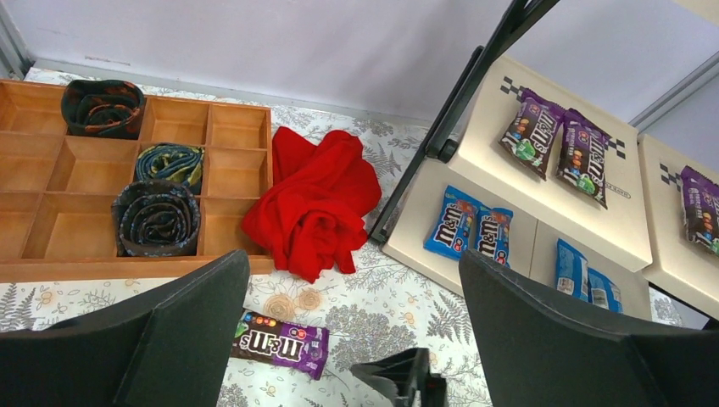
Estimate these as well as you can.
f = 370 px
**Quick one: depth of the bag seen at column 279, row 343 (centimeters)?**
42.2 centimeters

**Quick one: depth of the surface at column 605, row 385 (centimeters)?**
6.2 centimeters

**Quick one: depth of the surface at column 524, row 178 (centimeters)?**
37.6 centimeters

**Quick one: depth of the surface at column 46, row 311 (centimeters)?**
39.0 centimeters

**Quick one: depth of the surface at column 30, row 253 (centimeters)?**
38.7 centimeters

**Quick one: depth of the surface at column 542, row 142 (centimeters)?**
39.4 centimeters

